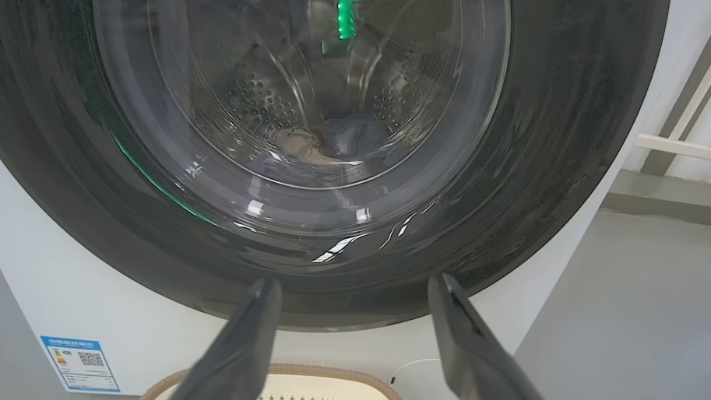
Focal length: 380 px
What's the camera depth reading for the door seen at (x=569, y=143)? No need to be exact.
About 27 cm
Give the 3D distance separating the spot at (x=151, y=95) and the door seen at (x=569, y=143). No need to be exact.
About 31 cm
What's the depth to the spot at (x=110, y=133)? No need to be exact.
About 28 cm
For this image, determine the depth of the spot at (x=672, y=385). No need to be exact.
About 58 cm
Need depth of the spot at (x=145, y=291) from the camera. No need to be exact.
About 36 cm
